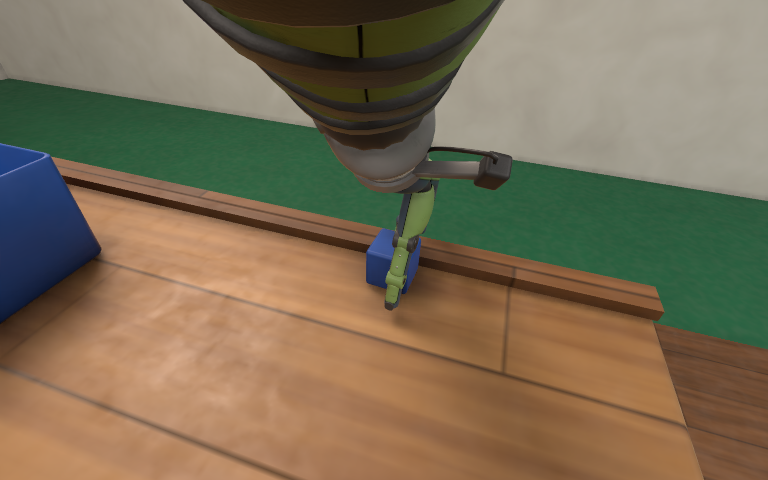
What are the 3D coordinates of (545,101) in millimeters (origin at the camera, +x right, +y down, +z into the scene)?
(1076, -923, 2502)

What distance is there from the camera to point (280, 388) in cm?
33.2

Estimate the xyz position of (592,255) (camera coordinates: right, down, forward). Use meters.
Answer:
(1.077, 0.080, 1.940)

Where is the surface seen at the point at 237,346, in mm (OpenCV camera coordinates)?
(-142, 103, 364)

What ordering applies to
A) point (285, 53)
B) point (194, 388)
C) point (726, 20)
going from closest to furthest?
point (285, 53)
point (194, 388)
point (726, 20)

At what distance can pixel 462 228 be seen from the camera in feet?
6.845

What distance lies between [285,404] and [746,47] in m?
2.941

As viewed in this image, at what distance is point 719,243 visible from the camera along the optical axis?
81.20 inches

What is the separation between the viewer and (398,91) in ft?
0.331

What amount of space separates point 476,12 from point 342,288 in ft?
1.254

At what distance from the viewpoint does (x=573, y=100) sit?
2449mm

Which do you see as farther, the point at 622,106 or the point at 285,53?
the point at 622,106

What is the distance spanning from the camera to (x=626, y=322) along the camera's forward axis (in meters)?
0.406

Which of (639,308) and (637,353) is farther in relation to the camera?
(639,308)

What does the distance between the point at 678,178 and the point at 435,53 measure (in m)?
3.179

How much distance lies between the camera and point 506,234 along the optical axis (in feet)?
6.749

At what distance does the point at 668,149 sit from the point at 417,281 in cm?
277.9

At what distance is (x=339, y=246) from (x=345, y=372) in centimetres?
18.3

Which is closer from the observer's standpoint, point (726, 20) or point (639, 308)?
point (639, 308)

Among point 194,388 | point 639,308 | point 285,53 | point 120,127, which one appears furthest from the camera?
point 120,127

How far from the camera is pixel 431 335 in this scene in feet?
1.256

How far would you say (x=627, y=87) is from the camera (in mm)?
2319

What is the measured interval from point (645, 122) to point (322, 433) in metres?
2.859
